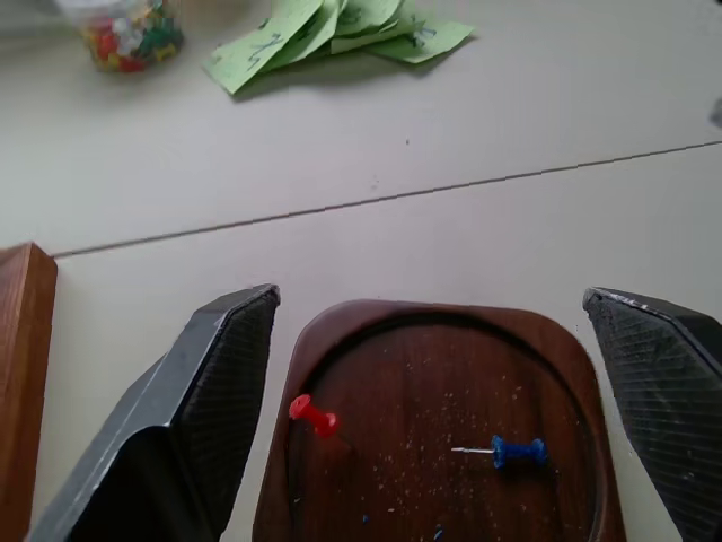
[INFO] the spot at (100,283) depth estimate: 17.4 centimeters
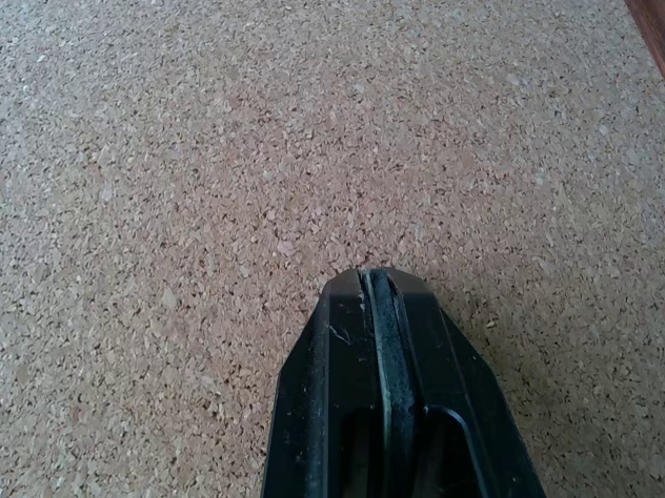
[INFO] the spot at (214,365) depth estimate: 10.2 centimeters
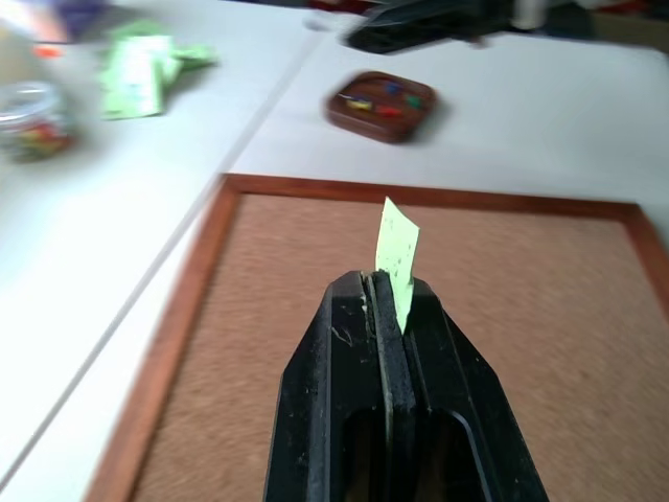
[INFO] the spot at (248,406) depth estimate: 19.1 centimeters
